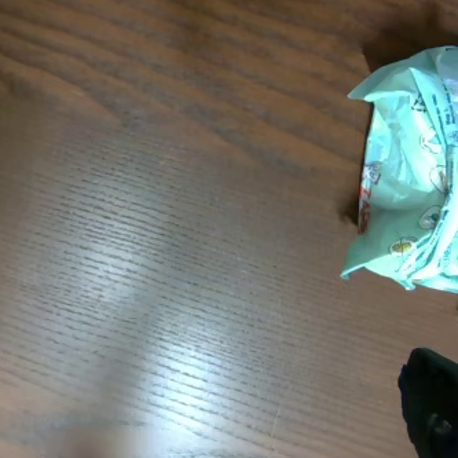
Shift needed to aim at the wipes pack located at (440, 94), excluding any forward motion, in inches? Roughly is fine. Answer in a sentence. The alignment correction needed for the wipes pack located at (440, 94) in the gripper's frame is 4 inches right and 1 inch up.
